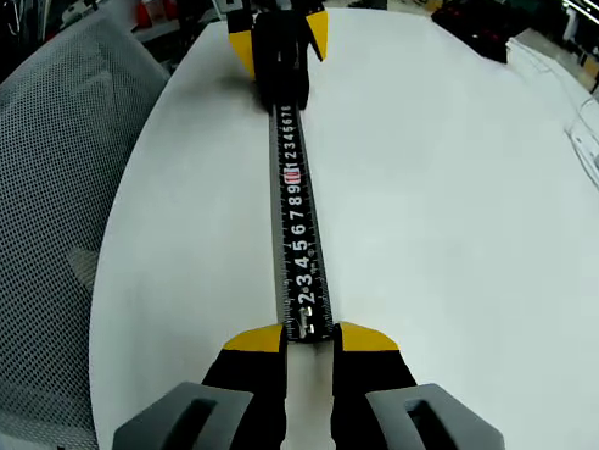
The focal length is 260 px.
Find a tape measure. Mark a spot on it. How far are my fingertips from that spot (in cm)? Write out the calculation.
Where the fingertips would meet: at (319, 313), depth ~ 12.5 cm
Tape measure: at (296, 227), depth ~ 14.7 cm
Forward = object depth - fingertip depth = 14.7 - 12.5 = 2.2 cm
Right of the fingertips ~ -1.3 cm
Down from the fingertips ~ -4.4 cm
Straight-line distance = sqrt(forward**2 + right**2 + down**2) = sqrt(2.2**2 + (-1.3)**2 + (-4.4)**2) = 5.1 cm
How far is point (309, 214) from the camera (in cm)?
15.2
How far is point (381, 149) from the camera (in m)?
0.187
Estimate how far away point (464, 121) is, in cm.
20.7
